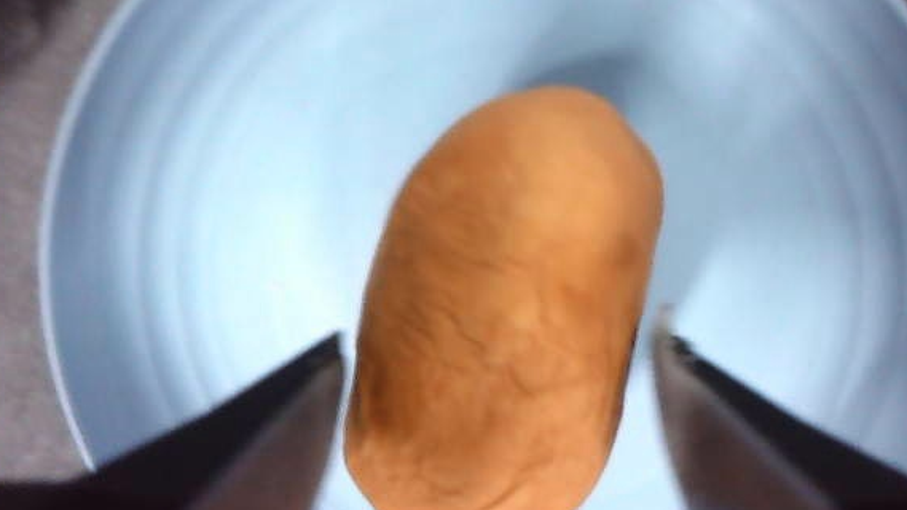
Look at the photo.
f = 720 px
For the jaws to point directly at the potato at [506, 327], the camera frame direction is up.
